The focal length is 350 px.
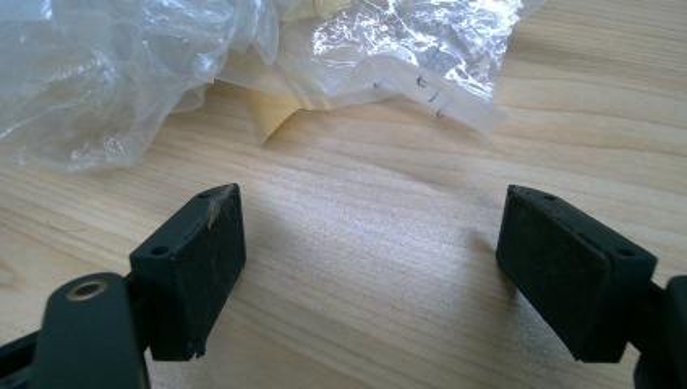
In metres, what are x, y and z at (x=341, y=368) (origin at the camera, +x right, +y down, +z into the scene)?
(0.000, 0.045, 0.090)

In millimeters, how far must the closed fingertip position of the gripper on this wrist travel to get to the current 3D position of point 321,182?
19

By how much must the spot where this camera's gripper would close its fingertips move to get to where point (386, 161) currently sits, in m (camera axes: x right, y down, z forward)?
(0.006, -0.018, 0.007)

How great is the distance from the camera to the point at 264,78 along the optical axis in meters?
0.127

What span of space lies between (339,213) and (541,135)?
0.257 feet

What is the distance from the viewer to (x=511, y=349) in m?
0.093

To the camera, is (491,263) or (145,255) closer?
(145,255)

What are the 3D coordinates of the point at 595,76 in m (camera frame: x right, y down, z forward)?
(0.100, -0.047, 0.139)

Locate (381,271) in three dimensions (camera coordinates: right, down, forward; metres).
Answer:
(0.011, 0.022, 0.102)

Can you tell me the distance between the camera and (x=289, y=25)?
0.146 metres

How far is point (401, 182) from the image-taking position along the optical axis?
0.380 feet

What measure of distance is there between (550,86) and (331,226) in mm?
102

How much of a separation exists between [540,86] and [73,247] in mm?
170

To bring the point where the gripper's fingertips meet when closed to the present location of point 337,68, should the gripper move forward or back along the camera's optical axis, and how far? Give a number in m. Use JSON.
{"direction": "forward", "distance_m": 0.024}

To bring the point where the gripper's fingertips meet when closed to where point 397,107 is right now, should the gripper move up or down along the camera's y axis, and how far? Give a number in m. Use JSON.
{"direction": "up", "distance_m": 0.039}

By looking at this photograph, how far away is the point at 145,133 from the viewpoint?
109mm

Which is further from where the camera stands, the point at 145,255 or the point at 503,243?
the point at 503,243

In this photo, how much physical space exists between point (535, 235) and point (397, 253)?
0.039m

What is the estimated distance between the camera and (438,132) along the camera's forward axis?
12.6 cm

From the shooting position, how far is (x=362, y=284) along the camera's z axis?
0.100m

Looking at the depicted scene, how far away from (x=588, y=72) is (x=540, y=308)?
0.367 ft

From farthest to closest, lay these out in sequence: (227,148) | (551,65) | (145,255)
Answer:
(551,65)
(227,148)
(145,255)

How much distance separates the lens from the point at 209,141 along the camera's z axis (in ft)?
0.402

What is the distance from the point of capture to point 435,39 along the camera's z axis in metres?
0.145

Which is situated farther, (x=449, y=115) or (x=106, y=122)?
(x=449, y=115)

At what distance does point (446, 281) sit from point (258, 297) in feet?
0.176

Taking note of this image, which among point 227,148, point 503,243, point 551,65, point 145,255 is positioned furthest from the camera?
point 551,65
